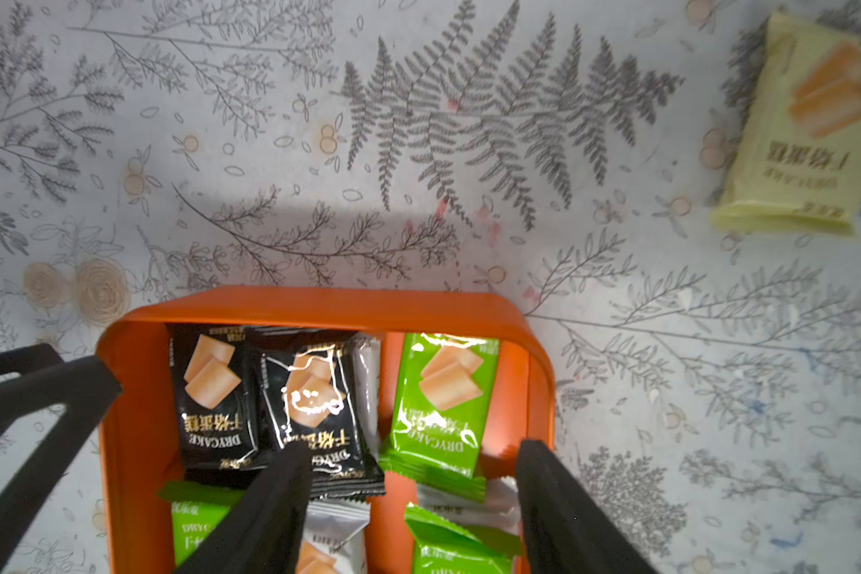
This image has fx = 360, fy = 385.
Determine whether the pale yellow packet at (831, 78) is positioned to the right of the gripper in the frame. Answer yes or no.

yes

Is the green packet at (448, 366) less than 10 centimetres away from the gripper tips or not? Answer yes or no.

yes

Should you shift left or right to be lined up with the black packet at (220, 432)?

left

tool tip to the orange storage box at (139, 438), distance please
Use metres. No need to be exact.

0.15 metres

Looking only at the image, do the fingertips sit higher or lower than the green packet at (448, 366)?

lower

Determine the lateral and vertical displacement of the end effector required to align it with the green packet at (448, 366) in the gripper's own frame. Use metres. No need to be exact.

0.02 metres to the right, 0.03 metres down

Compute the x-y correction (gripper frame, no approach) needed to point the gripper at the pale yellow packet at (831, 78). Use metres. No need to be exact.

0.16 metres to the right, 0.08 metres up

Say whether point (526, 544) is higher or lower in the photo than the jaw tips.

lower

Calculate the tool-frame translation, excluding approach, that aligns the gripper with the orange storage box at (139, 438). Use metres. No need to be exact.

0.13 metres to the left, 0.06 metres down

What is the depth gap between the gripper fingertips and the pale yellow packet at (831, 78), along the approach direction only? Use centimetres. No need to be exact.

9 centimetres

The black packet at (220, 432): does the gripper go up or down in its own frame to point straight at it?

down

